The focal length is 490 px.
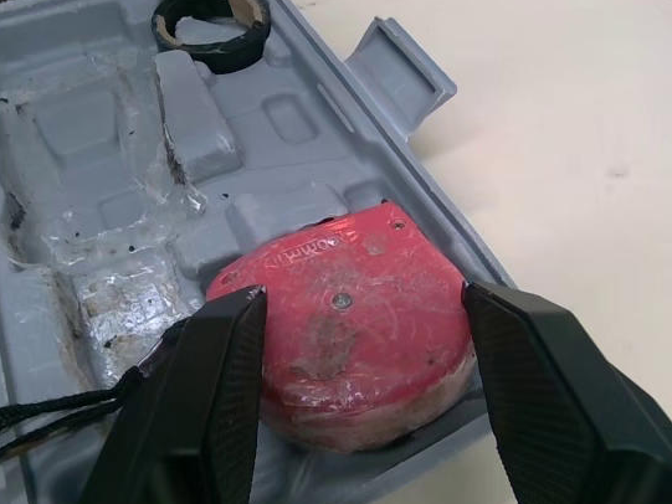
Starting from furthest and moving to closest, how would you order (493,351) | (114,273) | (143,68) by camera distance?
(143,68)
(114,273)
(493,351)

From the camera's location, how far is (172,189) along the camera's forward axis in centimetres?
14.5

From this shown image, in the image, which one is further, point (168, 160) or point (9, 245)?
point (168, 160)

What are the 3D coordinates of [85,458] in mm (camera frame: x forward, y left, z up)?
(101, 53, -44)

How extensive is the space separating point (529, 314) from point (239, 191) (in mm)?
92

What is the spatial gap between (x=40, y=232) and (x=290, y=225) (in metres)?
0.071

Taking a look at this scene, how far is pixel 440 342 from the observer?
10.0 cm

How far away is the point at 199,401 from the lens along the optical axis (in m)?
0.063

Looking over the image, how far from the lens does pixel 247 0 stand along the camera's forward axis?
18.7cm

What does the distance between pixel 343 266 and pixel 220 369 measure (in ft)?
0.157

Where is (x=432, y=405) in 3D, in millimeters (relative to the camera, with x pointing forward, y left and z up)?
(99, -19, -31)

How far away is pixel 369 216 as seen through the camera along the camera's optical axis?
0.124m

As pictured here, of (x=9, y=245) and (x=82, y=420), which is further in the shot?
(x=9, y=245)

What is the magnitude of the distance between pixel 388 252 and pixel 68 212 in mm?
94

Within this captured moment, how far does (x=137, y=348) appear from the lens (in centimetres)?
11.8

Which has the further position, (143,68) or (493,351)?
(143,68)

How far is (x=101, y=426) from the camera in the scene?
0.341 ft

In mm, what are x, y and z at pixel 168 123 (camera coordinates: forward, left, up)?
(152, 53, 41)

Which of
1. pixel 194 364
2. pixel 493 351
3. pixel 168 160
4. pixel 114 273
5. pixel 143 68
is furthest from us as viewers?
pixel 143 68

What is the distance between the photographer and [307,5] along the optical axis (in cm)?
21.2

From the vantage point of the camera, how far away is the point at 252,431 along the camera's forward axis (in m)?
0.091

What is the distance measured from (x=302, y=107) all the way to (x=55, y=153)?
0.266 feet

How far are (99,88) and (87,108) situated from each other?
1.1 cm
